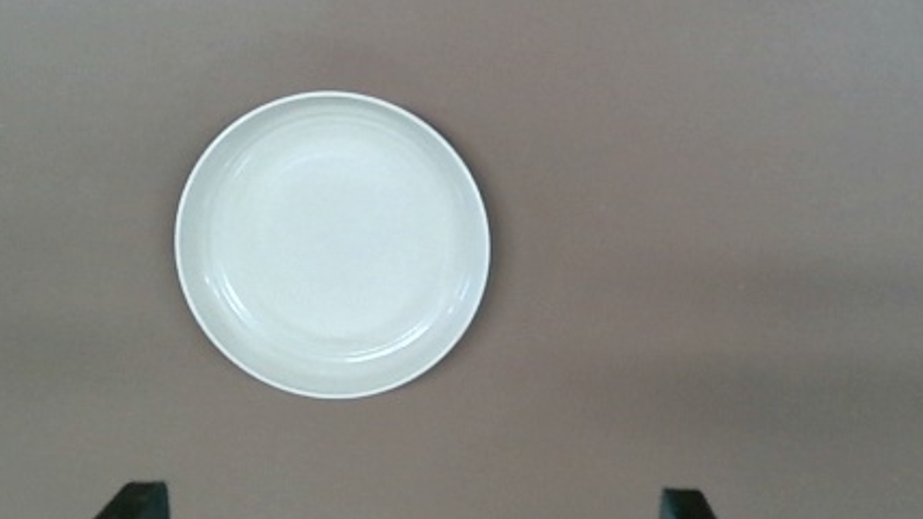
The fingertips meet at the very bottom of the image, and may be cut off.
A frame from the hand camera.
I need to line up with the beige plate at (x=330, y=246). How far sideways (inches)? Estimate: 3.2 inches to the left.
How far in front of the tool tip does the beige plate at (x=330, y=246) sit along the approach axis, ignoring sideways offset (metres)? The beige plate at (x=330, y=246) is 0.383 metres ahead.
